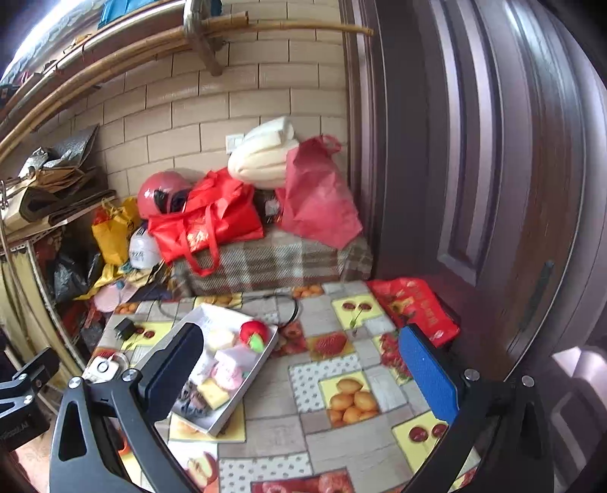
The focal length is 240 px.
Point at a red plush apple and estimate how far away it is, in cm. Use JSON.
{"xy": [253, 331], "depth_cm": 50.8}
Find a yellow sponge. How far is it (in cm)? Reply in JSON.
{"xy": [213, 394], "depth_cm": 37.6}
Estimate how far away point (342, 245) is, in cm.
75.5
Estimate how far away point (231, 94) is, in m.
0.822
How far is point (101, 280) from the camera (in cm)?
74.7
